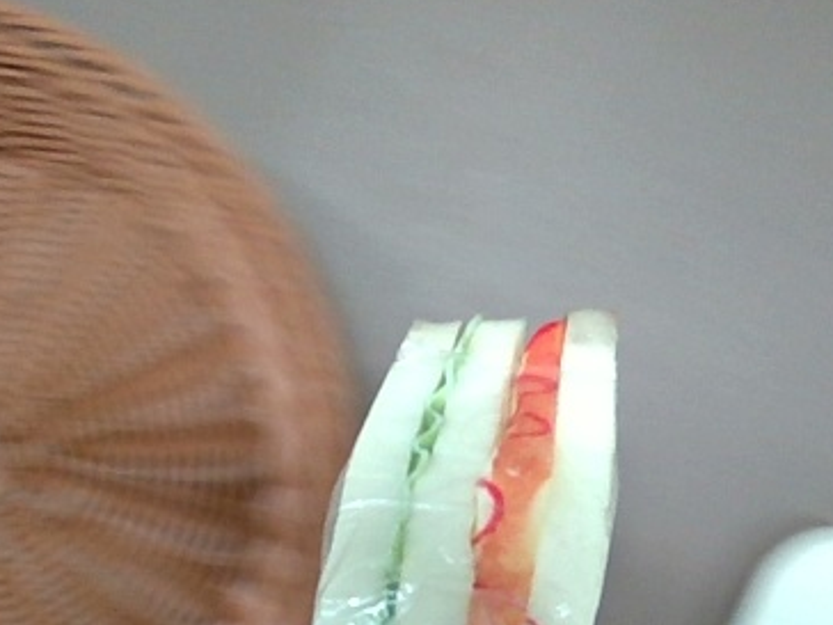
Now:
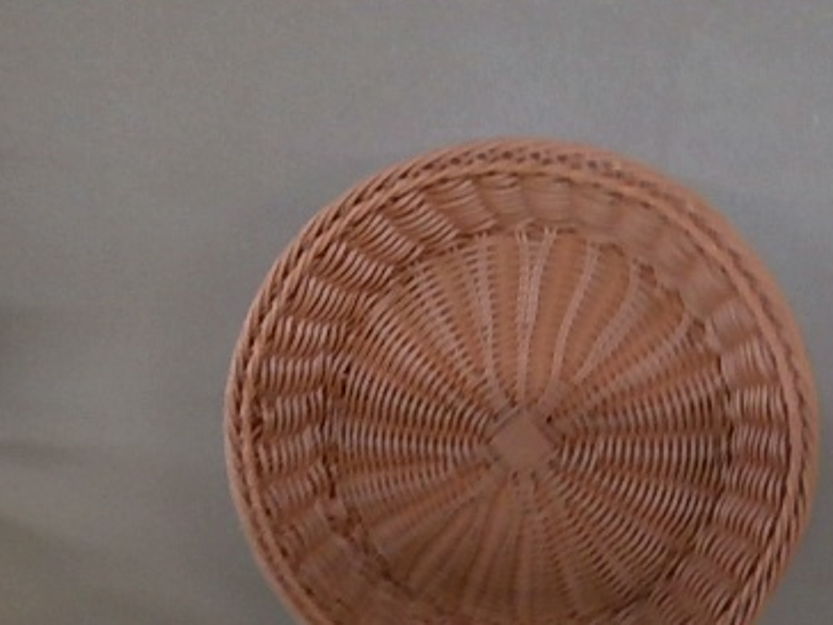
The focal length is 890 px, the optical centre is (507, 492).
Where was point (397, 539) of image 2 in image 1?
out of view
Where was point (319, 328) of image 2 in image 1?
out of view
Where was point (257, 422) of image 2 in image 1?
out of view
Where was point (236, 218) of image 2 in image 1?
out of view
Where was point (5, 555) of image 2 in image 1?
out of view
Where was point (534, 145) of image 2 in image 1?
[56, 33]
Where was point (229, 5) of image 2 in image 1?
out of view
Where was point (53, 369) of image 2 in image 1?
out of view
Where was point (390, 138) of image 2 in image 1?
out of view
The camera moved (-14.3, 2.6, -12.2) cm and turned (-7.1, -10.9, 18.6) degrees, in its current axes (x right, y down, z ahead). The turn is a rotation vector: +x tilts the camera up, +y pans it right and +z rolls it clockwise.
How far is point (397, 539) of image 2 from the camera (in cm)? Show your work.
Same point in image 1: out of view, so can't triangulate
Depth ≈ 50.2 cm
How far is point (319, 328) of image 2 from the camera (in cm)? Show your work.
Same point in image 1: out of view, so can't triangulate
Depth ≈ 46.2 cm
